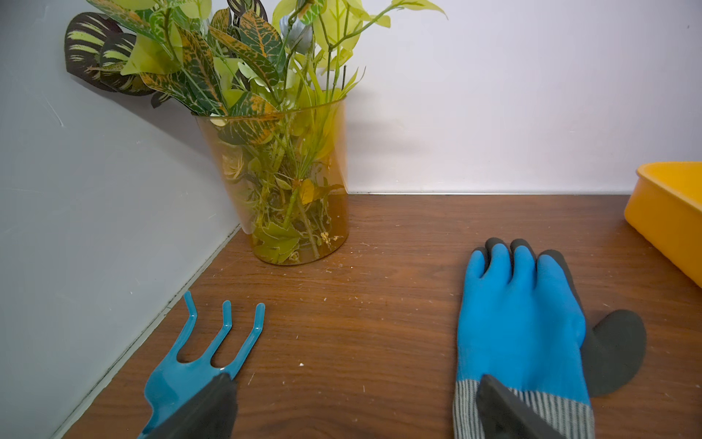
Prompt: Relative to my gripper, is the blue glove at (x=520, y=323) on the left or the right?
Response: Right

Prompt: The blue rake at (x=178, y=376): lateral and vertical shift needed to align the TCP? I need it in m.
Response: 0.146 m left; 0.105 m down

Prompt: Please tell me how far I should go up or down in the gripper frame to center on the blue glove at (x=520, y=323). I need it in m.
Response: 0.071 m down

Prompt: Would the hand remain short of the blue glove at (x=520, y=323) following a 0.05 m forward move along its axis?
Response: Yes

